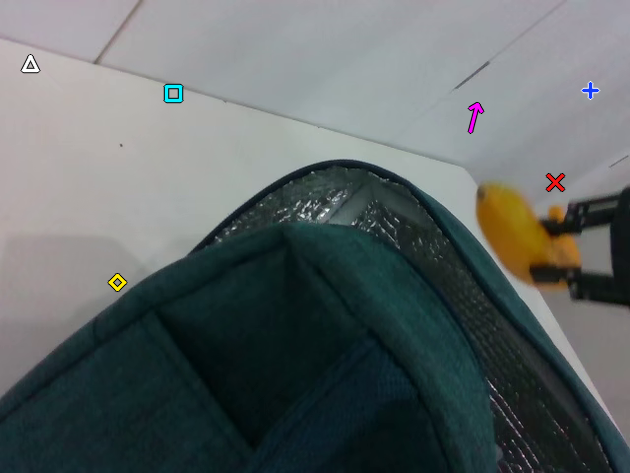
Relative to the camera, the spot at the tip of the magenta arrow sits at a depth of 0.708 metres.
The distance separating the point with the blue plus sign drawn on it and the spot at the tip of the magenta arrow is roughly 0.205 metres.
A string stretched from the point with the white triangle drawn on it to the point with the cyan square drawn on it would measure 0.114 metres.
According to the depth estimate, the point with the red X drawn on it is 1.146 metres from the camera.
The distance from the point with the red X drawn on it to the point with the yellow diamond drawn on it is 1.003 metres.
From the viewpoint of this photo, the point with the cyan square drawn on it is 0.463 metres away.
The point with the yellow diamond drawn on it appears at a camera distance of 0.333 metres.
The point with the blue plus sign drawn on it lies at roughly 0.806 metres from the camera.
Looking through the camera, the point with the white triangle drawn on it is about 0.371 metres away.
